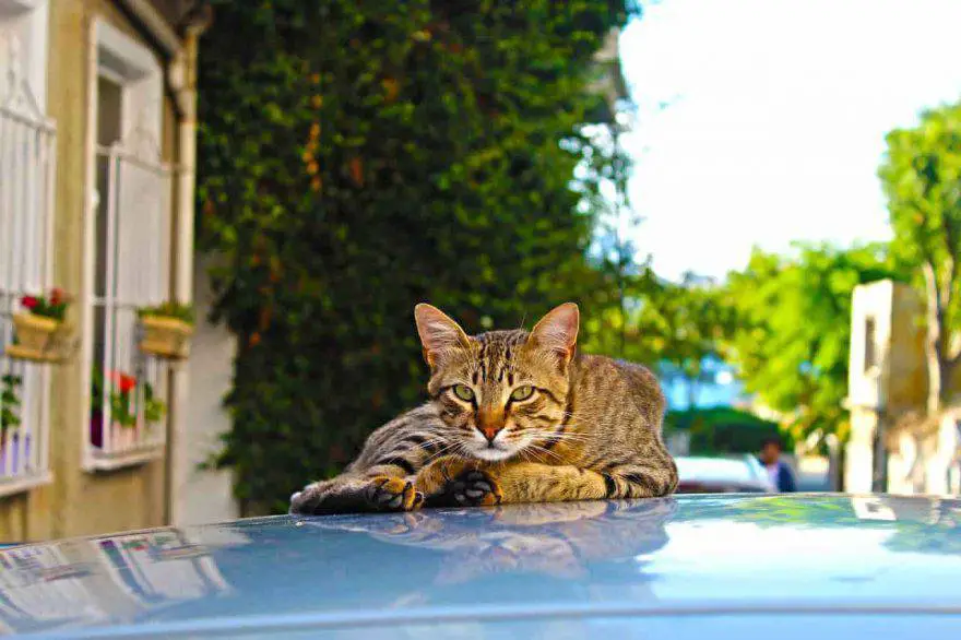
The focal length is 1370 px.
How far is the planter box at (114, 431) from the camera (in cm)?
803.1
